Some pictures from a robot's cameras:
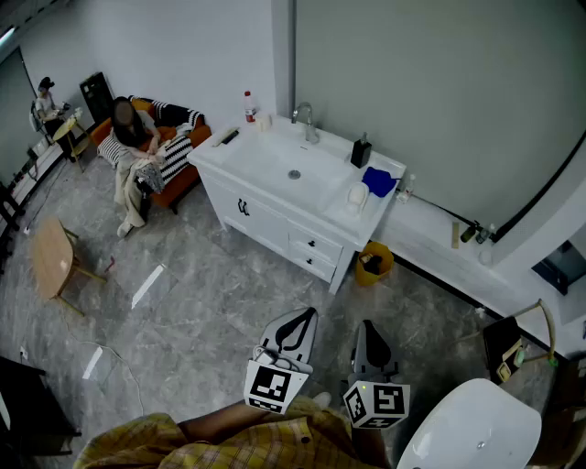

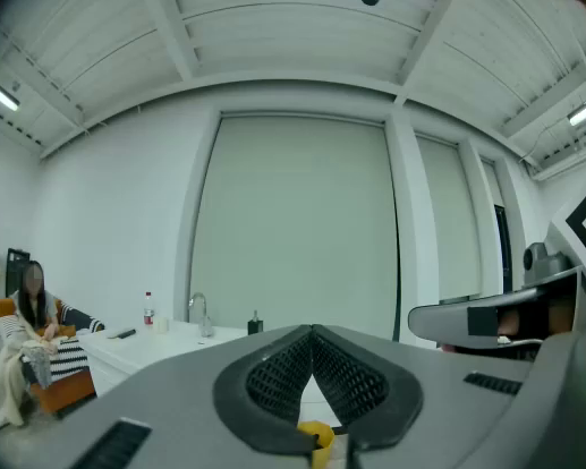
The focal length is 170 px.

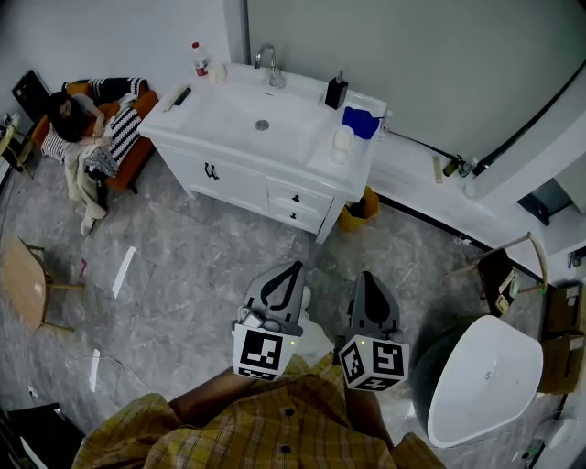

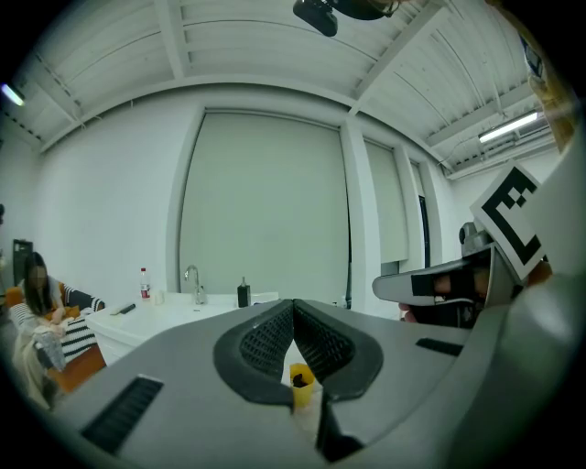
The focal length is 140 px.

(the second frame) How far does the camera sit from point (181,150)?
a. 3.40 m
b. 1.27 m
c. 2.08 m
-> b
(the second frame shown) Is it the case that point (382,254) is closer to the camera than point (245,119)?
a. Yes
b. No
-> a
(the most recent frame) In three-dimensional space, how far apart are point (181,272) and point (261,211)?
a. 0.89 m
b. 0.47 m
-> a
